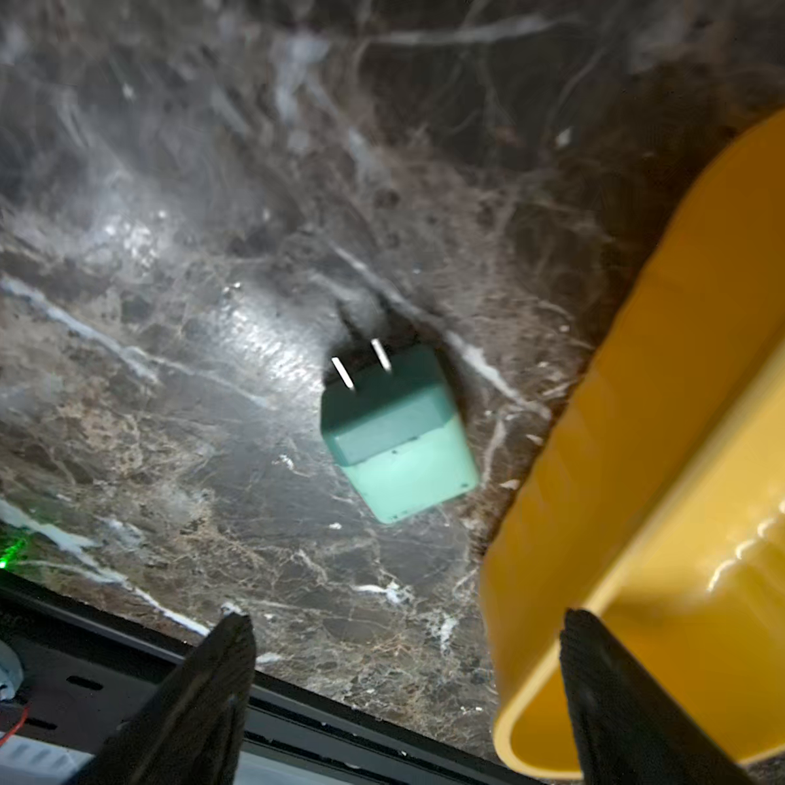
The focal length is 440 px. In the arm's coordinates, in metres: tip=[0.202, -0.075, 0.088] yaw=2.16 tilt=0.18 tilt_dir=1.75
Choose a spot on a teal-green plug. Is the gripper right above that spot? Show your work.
Teal-green plug: at (392, 429)
Where the gripper would land: (375, 464)
Error right in the picture: about 0.006 m
Error up in the picture: about 0.012 m
Picture right, in the arm's axes = (cos(yaw), sin(yaw)) = (cos(2.16), sin(2.16)) = (-0.556, 0.831)
Picture up, in the arm's axes = (-sin(yaw), cos(yaw)) = (-0.831, -0.556)
Move = error right * picture right + error up * picture up = 0.006 * (-0.556, 0.831) + 0.012 * (-0.831, -0.556) = (-0.013, -0.002) m
New position = tip + move = (0.202, -0.075) + (-0.013, -0.002) = (0.189, -0.077) m
Distance to move = sqrt((-0.013)^2 + (-0.002)^2) = 0.013 m
Lined up (within 0.02 m)? 0.013 < 0.02, so yes
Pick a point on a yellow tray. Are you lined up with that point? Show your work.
Yellow tray: at (780, 494)
Where the gripper would land: (375, 464)
Error right in the picture: about 0.194 m
Error up in the picture: about -0.060 m
Picture right, in the arm's axes = (cos(yaw), sin(yaw)) = (cos(2.16), sin(2.16)) = (-0.556, 0.831)
Picture up, in the arm's axes = (-sin(yaw), cos(yaw)) = (-0.831, -0.556)
Move = error right * picture right + error up * picture up = 0.194 * (-0.556, 0.831) + (-0.060) * (-0.831, -0.556) = (-0.058, 0.195) m
New position = tip + move = (0.202, -0.075) + (-0.058, 0.195) = (0.144, 0.120) m
Distance to move = sqrt((-0.058)^2 + 0.195^2) = 0.203 m
Lined up (within 0.02 m)? 0.203 >= 0.02, so no
